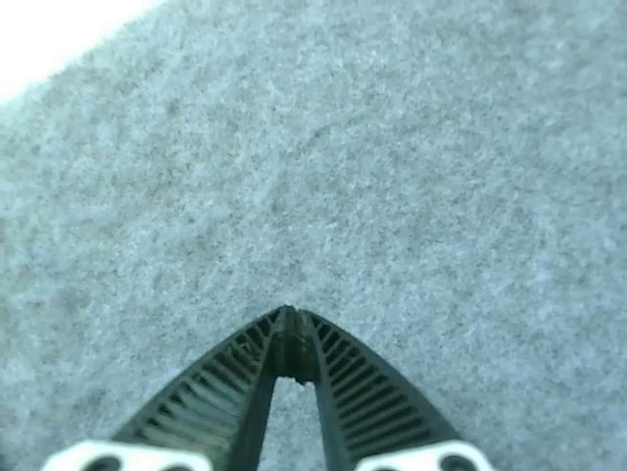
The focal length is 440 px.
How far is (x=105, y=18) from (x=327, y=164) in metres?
0.11

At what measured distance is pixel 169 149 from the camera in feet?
0.52

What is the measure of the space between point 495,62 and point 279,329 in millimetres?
112

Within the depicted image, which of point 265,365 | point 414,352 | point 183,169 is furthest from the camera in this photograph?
point 183,169

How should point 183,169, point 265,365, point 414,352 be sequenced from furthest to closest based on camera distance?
point 183,169 → point 414,352 → point 265,365

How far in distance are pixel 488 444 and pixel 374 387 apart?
5.5 centimetres

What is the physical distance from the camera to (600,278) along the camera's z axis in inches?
5.19

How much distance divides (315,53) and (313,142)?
0.109 feet

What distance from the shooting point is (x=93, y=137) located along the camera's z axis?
16.3 centimetres

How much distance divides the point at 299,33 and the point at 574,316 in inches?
5.13

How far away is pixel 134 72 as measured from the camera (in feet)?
0.55

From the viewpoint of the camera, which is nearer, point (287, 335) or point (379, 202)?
point (287, 335)

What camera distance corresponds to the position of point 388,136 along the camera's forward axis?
0.486 ft

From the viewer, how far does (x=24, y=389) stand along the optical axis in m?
0.15

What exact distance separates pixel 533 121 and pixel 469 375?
8.3cm

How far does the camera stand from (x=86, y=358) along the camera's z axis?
148mm

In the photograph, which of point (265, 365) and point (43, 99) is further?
point (43, 99)

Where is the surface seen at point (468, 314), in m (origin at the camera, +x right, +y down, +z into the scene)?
(0.044, 0.024, 0.135)

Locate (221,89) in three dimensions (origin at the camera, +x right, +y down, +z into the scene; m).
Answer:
(-0.037, -0.053, 0.159)

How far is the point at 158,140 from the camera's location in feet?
0.52

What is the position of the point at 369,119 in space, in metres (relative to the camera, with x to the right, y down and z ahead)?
(0.015, -0.040, 0.150)

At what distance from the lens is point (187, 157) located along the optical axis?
0.16 metres

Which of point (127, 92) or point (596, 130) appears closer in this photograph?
point (596, 130)
